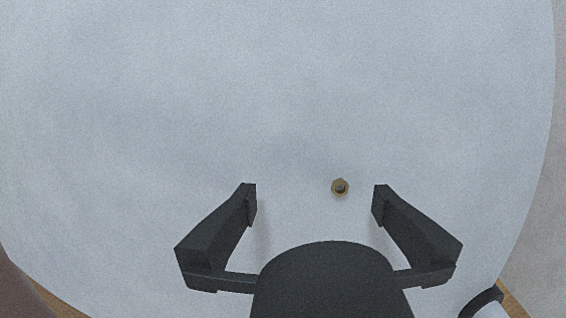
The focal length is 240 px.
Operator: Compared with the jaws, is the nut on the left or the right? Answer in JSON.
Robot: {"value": "right"}
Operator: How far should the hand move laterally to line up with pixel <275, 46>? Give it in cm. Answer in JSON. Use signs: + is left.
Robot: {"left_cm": 2.9}
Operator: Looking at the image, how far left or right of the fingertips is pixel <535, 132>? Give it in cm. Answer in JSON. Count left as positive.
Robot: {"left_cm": -26.3}
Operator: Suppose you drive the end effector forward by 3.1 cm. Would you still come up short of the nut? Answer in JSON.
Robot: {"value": false}
